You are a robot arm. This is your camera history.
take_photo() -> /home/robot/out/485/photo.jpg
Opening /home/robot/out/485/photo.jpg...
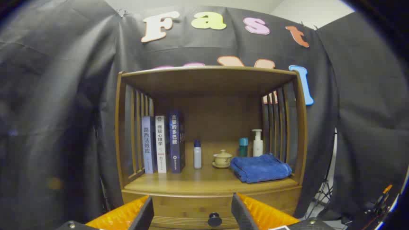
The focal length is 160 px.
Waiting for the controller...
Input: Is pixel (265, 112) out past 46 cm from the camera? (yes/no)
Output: yes
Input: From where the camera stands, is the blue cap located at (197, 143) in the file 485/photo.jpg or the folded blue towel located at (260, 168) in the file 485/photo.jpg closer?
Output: the folded blue towel
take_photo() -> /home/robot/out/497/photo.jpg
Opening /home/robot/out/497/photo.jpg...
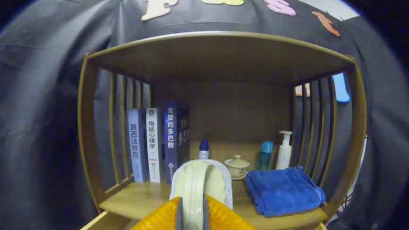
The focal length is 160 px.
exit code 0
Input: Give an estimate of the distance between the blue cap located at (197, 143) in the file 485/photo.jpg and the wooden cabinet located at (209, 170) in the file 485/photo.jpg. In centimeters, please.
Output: 13.9 cm
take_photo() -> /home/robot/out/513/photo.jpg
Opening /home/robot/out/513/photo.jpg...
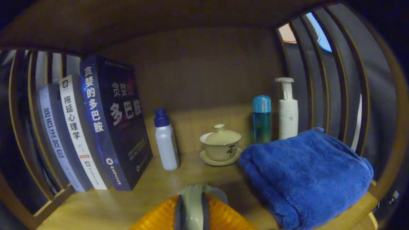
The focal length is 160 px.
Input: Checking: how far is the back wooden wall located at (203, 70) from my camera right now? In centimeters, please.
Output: 36.0 cm
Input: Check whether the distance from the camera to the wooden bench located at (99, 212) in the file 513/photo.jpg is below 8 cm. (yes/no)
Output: no
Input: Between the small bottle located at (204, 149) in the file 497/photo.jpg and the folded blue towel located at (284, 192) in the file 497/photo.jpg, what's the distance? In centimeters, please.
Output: 27.4 cm
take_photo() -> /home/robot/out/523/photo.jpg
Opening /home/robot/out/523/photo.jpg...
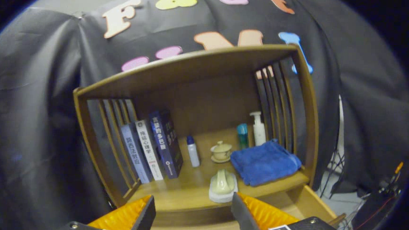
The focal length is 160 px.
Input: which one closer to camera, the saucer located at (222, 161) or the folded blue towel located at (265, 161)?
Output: the folded blue towel
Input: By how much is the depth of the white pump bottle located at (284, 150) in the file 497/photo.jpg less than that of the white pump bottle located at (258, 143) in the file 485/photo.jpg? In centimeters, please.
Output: 20.3 cm
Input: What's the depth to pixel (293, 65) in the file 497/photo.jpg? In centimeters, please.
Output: 30.9 cm
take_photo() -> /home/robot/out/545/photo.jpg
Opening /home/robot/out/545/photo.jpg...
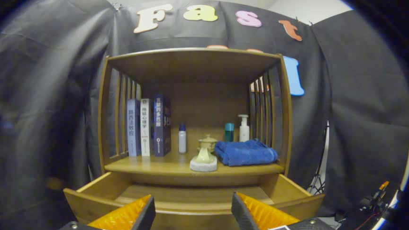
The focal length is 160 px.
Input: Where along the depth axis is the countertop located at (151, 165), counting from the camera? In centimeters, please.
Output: 41.3 cm
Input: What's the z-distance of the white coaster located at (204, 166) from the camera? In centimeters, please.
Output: 37.1 cm
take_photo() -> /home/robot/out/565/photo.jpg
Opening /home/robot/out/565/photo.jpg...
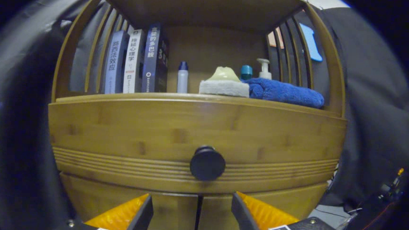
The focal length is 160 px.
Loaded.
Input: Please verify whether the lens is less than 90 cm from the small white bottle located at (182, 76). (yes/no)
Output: yes
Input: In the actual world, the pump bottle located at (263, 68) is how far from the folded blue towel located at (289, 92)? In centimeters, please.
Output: 27.0 cm
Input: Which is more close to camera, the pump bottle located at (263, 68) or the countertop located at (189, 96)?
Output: the countertop
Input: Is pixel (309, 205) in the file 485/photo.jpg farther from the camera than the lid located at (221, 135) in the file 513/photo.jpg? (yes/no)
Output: yes
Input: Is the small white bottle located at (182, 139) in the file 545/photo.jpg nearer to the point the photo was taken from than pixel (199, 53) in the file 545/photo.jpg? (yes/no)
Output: no
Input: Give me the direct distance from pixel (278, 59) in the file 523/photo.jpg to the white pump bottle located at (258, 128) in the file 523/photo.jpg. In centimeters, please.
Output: 30.3 cm
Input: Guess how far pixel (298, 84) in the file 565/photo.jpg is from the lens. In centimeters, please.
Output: 36.5 cm
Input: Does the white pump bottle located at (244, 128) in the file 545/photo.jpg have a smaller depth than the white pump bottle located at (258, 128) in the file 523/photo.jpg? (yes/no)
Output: no
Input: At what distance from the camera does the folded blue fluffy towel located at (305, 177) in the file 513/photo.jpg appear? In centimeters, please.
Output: 13.3 cm
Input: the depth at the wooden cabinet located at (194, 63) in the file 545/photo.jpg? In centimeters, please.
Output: 51.0 cm
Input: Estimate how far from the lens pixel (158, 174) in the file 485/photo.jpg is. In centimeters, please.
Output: 52.0 cm
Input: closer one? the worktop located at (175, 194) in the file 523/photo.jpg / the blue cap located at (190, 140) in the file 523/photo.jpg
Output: the worktop
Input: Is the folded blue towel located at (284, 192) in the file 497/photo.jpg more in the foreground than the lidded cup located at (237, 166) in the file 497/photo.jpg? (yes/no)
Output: yes
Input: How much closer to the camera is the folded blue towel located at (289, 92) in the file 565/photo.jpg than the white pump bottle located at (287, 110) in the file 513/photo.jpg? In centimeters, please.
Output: 4.6 cm
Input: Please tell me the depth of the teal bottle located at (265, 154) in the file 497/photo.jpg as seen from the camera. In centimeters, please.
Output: 44.4 cm
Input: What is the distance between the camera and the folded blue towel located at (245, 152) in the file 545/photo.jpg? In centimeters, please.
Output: 43.2 cm
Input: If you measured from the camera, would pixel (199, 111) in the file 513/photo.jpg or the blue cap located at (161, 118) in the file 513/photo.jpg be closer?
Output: the blue cap located at (161, 118) in the file 513/photo.jpg
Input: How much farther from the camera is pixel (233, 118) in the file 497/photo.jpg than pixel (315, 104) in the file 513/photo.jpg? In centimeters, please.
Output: 28.3 cm
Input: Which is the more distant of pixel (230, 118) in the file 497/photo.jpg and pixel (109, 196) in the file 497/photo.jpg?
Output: pixel (230, 118) in the file 497/photo.jpg
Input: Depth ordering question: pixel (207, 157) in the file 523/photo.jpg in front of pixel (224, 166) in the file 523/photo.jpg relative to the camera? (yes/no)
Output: no
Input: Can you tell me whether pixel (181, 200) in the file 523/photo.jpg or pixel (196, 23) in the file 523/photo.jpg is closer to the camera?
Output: pixel (181, 200) in the file 523/photo.jpg
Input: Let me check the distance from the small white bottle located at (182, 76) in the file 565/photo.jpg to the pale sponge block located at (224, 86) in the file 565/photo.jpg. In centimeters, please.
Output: 27.2 cm
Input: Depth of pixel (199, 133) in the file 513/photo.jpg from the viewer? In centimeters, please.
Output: 37.8 cm
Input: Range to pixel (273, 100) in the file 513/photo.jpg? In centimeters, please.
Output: 38.0 cm
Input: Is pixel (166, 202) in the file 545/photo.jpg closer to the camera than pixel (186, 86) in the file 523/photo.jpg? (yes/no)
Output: yes
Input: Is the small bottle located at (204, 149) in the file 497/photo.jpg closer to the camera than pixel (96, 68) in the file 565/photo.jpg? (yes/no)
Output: no
